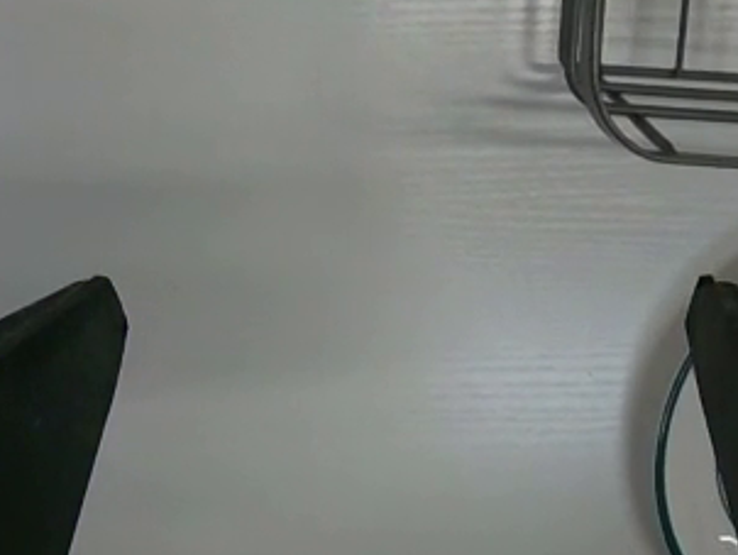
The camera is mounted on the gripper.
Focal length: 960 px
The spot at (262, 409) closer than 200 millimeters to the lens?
No.
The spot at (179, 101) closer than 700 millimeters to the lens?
Yes.
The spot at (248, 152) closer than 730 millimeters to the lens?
Yes.
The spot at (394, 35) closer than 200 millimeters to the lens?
No.
